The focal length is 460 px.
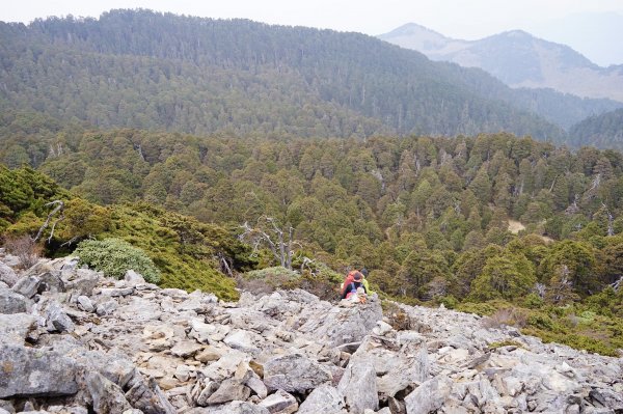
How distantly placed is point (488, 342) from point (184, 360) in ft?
35.0

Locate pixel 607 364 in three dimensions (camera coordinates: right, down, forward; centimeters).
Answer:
(933, 497, 1433)

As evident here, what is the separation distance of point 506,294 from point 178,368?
36.0 meters

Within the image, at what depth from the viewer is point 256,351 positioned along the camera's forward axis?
28.0ft

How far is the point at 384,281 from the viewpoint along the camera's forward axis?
40531 mm

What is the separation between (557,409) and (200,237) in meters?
19.9

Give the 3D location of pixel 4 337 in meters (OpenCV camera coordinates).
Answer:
(-4.07, 1.73, 6.04)

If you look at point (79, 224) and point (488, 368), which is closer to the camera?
point (488, 368)

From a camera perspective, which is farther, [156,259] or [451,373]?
[156,259]

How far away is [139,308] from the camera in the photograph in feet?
34.3

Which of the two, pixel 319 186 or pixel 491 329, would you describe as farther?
pixel 319 186

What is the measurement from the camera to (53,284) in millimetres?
10281

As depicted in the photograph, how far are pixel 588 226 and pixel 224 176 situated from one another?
5282cm

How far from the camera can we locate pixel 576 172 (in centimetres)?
7881

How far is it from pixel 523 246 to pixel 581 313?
52.8ft

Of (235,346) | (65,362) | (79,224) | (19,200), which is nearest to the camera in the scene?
(65,362)

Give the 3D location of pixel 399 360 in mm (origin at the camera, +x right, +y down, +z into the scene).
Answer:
(1609, 2818, 8352)

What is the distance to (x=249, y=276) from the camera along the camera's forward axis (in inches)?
875

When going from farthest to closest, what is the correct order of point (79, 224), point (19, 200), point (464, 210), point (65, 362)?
point (464, 210) > point (19, 200) > point (79, 224) > point (65, 362)

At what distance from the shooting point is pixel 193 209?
204 ft

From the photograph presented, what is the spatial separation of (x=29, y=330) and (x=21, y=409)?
180 centimetres

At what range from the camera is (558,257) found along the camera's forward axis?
4069 cm

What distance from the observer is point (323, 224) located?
60438 millimetres
